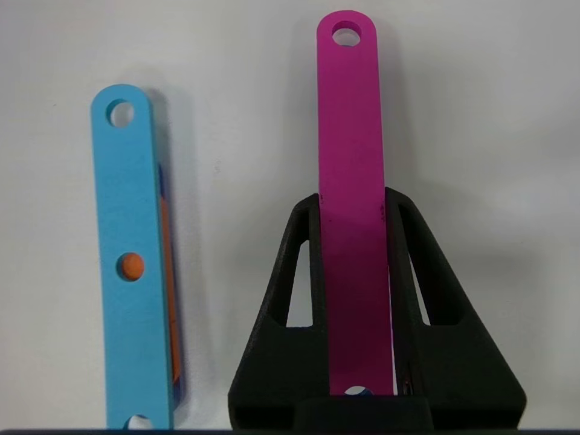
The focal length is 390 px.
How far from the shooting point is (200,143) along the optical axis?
0.461 ft

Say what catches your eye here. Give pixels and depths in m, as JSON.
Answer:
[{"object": "pink bar", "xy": [351, 151], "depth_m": 0.121}]

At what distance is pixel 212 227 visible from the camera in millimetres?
137

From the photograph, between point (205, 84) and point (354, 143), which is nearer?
point (354, 143)

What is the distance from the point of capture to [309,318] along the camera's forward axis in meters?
0.131

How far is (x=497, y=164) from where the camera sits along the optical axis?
0.127 meters

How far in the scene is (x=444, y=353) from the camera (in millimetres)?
77

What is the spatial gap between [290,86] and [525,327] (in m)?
0.113

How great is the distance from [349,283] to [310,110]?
0.062 m

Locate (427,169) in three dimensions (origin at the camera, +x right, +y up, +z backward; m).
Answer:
(0.047, 0.016, -0.130)

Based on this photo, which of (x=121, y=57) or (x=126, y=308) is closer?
(x=126, y=308)

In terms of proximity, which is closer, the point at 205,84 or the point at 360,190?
the point at 360,190

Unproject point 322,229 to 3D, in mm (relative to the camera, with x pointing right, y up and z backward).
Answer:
(10, -4, -119)

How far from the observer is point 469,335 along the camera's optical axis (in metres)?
0.079

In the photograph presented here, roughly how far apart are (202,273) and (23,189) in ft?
0.237

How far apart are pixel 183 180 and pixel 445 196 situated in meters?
0.090

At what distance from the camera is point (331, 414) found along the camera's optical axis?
0.064 m

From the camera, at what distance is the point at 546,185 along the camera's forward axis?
0.124m
